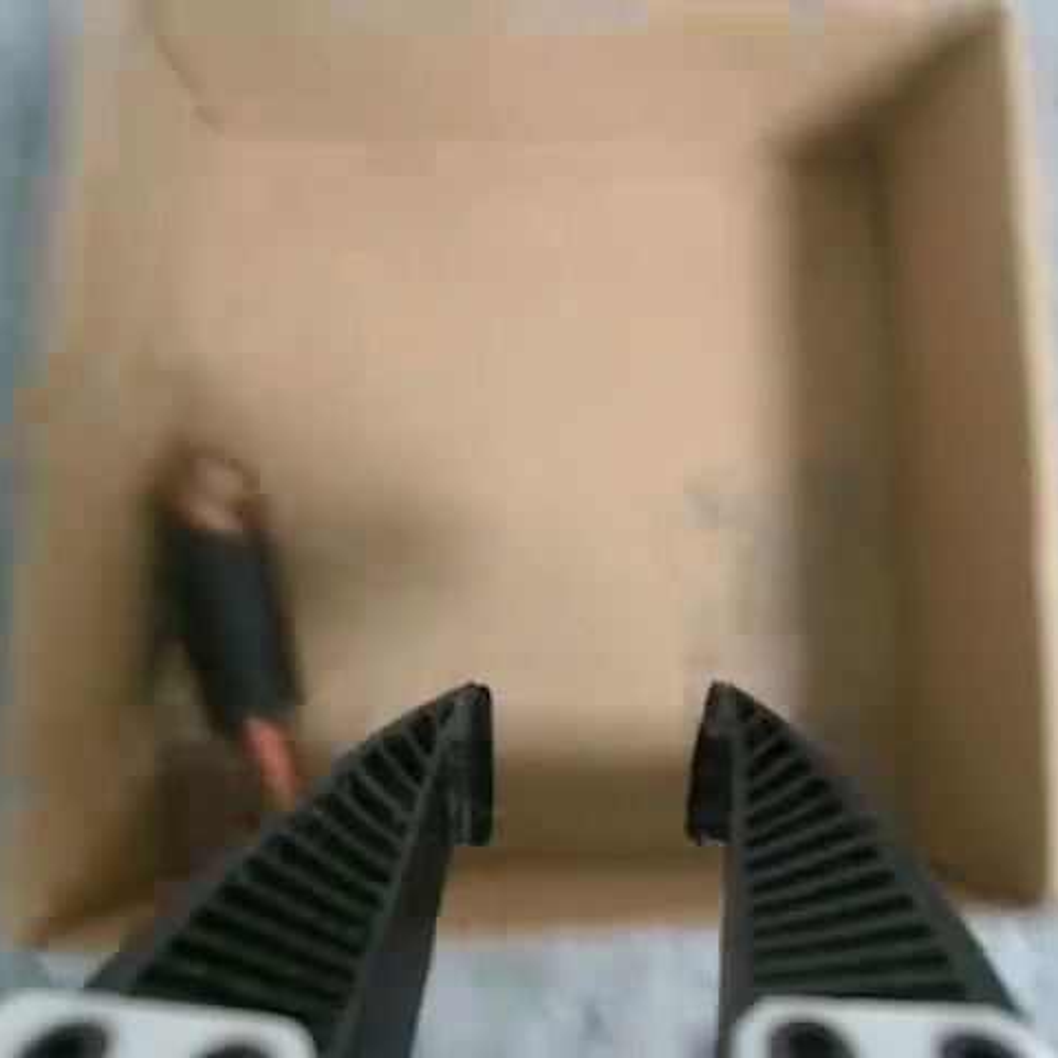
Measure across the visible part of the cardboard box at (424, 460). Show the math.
True size ~ 14.8 cm
Opposite edges: (29, 474), (1051, 440)
Apparent size = sqrt((1051 - 29)**2 + (474 - 440)**2) = 1023 px
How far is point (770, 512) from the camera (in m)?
0.196
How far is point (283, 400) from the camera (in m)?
0.196
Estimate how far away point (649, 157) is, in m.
0.209
